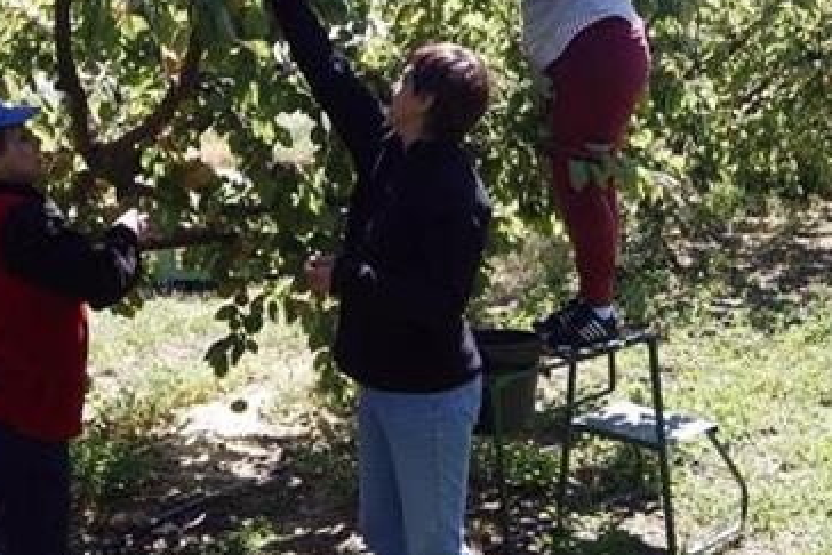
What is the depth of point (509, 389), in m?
4.426
